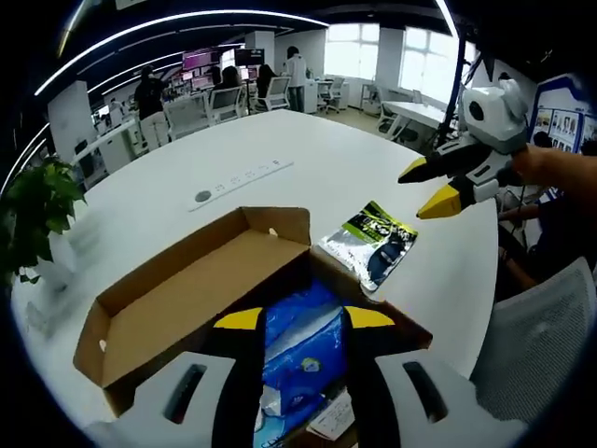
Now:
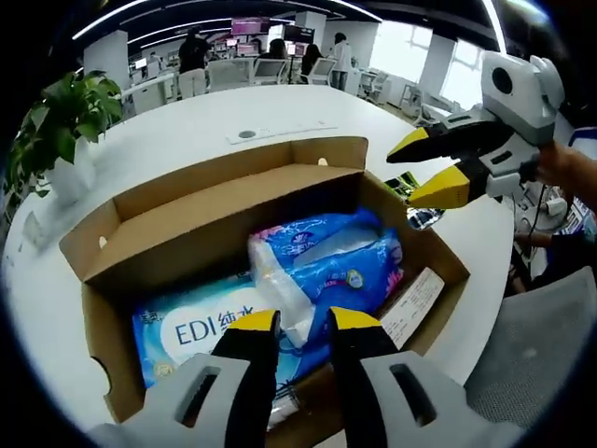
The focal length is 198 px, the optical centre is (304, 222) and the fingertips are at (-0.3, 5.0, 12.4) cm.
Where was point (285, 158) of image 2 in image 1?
[241, 224]
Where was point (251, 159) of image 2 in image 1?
[207, 235]
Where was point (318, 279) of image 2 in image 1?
[276, 375]
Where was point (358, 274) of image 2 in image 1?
[314, 361]
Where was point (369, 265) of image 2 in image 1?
[325, 350]
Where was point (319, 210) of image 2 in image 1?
[276, 298]
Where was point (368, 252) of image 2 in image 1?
[324, 336]
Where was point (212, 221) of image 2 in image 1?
[192, 330]
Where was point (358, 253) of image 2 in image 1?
[314, 340]
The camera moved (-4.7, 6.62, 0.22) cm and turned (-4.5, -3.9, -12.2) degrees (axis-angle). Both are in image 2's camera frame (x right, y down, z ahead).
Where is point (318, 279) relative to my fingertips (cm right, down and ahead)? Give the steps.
Match in image 1: (276, 375)
Lens distortion: too large to triangulate
Depth by eye ≈ 13.0 cm
Right of the camera ≈ 0.9 cm
Down from the camera ≈ 3.9 cm
Offset = (right, down, depth) − fingertips = (0.9, 3.9, 13.0) − (-0.3, 5.0, 12.4) = (1.2, -1.1, 0.6) cm
Would the fingertips close on that exact spot? maybe
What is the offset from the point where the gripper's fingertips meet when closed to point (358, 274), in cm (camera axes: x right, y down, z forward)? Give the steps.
Match in image 1: (314, 361)
Lens distortion: too large to triangulate
Depth by eye ≈ 14.2 cm
Right of the camera ≈ 4.1 cm
Down from the camera ≈ 4.0 cm
Offset = (right, down, depth) − fingertips = (4.1, 4.0, 14.2) − (-0.3, 5.0, 12.4) = (4.4, -1.0, 1.8) cm
Would the fingertips close on that exact spot? no
